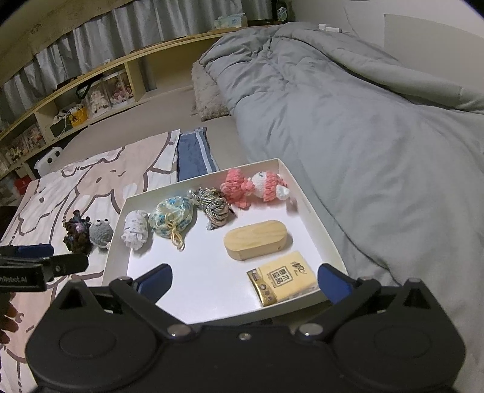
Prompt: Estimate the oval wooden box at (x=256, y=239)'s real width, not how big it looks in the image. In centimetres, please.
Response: Probably around 4.8 centimetres.

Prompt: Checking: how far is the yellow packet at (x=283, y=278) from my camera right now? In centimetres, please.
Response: It's 25.8 centimetres away.

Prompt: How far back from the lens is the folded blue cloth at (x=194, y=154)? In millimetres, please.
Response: Roughly 566 millimetres.

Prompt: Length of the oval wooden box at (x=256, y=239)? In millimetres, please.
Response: I make the oval wooden box at (x=256, y=239) about 91 millimetres.

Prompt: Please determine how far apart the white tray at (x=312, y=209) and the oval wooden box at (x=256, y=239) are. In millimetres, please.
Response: I'd say 89 millimetres.

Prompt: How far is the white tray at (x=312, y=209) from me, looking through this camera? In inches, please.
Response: Roughly 12.0 inches from the viewpoint.

